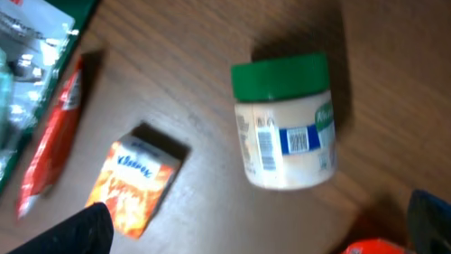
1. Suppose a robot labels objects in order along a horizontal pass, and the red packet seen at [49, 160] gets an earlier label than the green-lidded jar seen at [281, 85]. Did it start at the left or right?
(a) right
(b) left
b
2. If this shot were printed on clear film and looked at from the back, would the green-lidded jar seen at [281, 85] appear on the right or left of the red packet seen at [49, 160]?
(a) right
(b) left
b
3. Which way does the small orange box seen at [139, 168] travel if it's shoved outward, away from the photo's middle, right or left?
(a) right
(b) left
b
